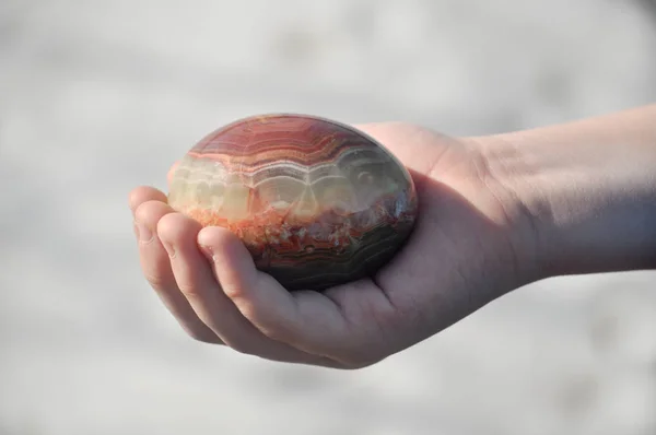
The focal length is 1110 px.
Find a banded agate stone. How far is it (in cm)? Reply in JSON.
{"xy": [300, 196], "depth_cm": 36.4}
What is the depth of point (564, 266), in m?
0.410
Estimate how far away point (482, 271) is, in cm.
39.0
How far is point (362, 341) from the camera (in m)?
0.363
